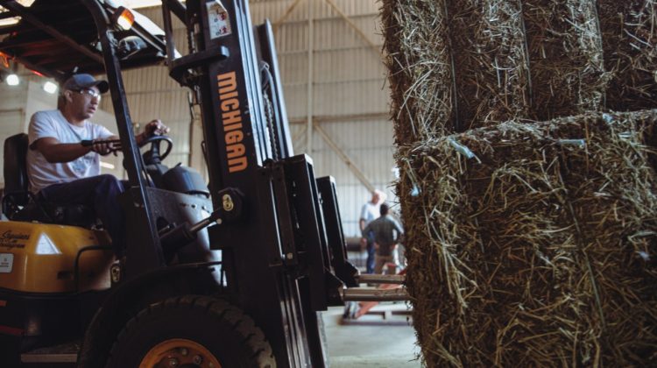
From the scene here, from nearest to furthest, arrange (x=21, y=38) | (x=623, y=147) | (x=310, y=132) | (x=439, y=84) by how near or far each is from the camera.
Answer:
(x=623, y=147)
(x=439, y=84)
(x=21, y=38)
(x=310, y=132)

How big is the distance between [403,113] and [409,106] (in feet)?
0.20

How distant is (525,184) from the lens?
2150 mm

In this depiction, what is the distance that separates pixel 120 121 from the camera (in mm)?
3035

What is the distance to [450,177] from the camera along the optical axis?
7.30ft

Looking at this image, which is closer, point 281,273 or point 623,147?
point 623,147

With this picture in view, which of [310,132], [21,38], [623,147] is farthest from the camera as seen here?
[310,132]

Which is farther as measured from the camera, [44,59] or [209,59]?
[44,59]

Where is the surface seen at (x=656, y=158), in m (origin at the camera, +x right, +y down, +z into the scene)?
(1.45, -0.11, 2.12)

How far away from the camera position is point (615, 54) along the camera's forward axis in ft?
8.49

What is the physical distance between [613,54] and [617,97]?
0.79 feet

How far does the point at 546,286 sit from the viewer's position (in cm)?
208

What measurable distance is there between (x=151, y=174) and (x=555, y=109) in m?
2.93

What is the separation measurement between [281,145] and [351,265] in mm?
1060

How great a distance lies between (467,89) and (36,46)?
3.58 metres

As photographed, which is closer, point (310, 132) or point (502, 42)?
point (502, 42)

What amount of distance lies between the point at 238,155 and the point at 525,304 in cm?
174

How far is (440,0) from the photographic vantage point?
2.75 metres

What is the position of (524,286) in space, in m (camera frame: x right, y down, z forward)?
(0.86, 0.45, 2.11)

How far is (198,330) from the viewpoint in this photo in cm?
258

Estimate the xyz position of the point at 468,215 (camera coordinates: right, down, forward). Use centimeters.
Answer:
(65, 15, 223)

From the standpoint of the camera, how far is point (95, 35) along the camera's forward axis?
13.0 ft

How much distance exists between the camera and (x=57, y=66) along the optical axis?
4.38 meters
